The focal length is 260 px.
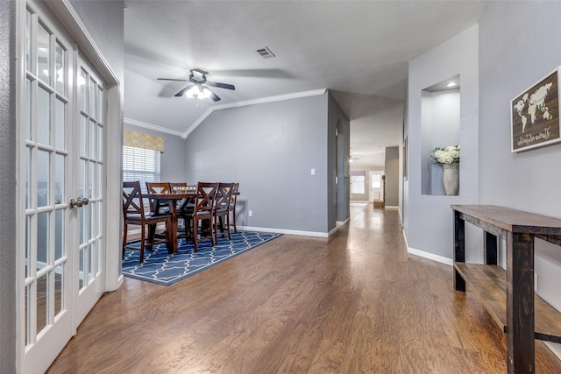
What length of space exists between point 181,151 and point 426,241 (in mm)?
5106

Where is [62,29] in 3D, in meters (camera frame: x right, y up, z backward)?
(-1.21, 0.87, -1.45)

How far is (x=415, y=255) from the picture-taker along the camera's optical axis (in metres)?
3.30

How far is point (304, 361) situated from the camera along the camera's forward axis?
1320 mm

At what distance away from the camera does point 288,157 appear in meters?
4.84

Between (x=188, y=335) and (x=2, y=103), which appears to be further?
(x=188, y=335)

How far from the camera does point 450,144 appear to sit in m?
3.20

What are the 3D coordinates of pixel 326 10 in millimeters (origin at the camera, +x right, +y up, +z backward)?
(443, 1706, -2518)

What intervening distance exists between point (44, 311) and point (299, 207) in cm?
377

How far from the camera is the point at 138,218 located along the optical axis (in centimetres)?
309

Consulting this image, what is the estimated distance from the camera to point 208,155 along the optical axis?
5.68 m

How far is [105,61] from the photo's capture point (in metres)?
1.91

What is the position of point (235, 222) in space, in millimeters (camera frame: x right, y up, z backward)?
(-857, -666, -4961)

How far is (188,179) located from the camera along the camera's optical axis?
19.5ft

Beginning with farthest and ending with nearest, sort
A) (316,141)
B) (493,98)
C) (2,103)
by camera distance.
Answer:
(316,141), (493,98), (2,103)

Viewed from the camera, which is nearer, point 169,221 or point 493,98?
point 493,98

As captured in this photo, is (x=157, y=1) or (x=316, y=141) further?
(x=316, y=141)

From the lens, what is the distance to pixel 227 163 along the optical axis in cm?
543

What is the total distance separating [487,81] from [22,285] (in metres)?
3.58

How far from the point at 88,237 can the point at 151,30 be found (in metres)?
2.32

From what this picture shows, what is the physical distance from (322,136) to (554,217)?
134 inches

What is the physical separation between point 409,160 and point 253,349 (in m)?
3.05

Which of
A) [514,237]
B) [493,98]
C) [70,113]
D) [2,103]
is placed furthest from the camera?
[493,98]
